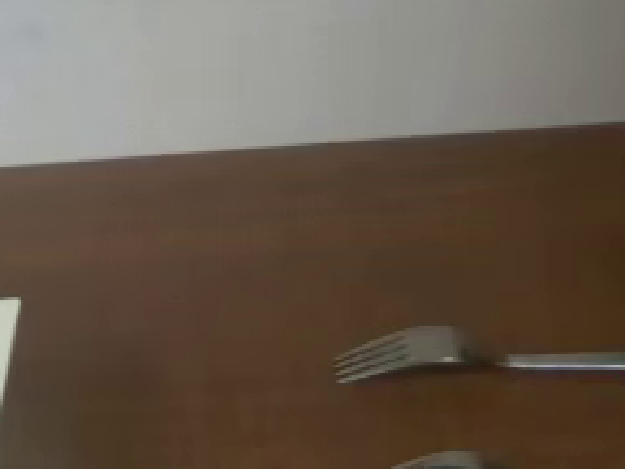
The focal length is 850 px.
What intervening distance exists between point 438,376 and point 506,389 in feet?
0.094

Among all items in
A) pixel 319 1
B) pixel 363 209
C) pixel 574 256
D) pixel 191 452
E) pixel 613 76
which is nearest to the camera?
pixel 191 452

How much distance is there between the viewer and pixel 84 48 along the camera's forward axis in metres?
0.559

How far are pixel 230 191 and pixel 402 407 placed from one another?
9.00 inches

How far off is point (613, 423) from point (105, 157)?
376mm

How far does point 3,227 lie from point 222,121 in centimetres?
17.6

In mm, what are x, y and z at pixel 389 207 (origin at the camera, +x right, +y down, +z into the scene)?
(44, -17, 540)

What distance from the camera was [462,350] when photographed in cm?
40.9

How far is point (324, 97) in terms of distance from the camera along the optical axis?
0.607 meters

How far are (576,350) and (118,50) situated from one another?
342mm

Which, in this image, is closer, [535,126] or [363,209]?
[363,209]

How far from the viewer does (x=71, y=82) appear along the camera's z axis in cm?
56.8

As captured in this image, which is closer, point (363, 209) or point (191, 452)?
point (191, 452)

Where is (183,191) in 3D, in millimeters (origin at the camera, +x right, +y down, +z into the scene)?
(-87, -29, 556)

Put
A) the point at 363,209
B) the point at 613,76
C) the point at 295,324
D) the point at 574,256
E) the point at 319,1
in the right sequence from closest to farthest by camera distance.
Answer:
1. the point at 295,324
2. the point at 574,256
3. the point at 363,209
4. the point at 319,1
5. the point at 613,76

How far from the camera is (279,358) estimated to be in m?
0.402

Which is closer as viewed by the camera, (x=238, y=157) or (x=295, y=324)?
(x=295, y=324)

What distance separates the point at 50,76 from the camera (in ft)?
1.847

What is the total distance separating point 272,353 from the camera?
0.404 m

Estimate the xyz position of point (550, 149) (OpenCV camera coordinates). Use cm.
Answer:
(15.8, -5.8, 61.8)

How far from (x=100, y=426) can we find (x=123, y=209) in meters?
0.206

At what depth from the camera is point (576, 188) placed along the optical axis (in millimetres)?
564

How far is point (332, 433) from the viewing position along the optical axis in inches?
14.12
